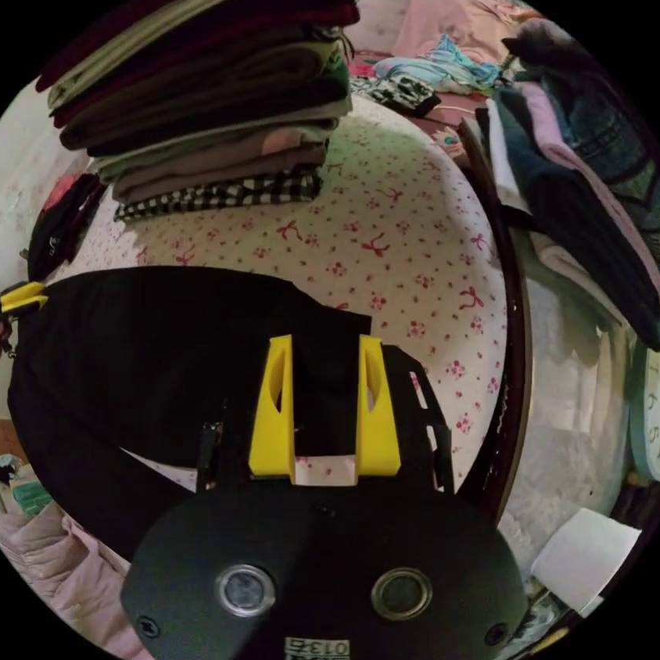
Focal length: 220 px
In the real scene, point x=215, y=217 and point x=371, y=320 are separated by twenty-five centimetres, point to point.
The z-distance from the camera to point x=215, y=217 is twenty-six centimetres.
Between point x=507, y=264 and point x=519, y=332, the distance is nine centimetres.
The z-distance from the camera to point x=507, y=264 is twenty-one centimetres.
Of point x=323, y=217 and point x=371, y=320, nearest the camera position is point x=371, y=320.
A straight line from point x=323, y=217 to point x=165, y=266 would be twenty-one centimetres long.
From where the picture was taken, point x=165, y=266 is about twenty-three centimetres away.
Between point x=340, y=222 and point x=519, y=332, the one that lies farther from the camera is point x=340, y=222.
